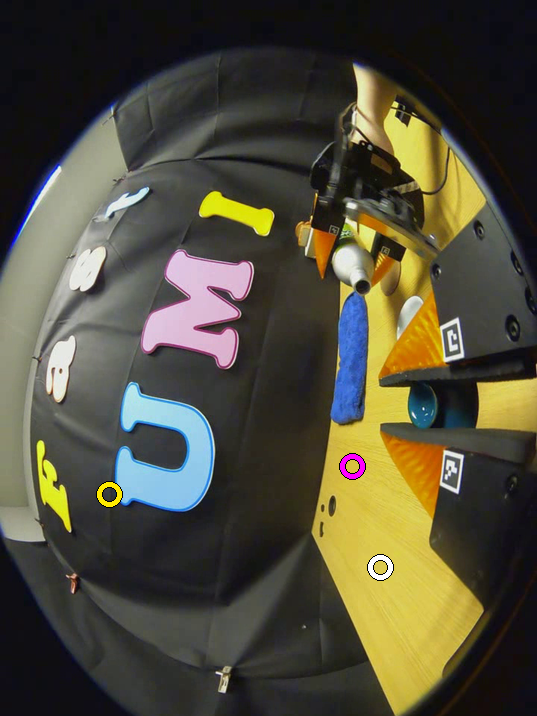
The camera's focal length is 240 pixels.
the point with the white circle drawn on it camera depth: 208 mm.
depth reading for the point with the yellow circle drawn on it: 446 mm.
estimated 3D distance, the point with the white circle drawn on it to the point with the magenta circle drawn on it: 253 mm.
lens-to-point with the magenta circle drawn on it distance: 452 mm.
